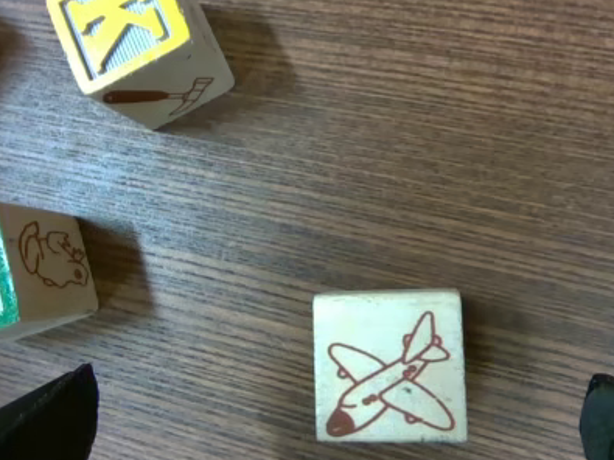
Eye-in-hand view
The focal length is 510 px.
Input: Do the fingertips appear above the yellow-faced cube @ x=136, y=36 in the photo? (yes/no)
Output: no
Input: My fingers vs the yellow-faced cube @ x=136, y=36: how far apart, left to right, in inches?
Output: 1.9 inches left
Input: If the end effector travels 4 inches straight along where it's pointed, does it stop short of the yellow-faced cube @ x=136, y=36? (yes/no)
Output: no
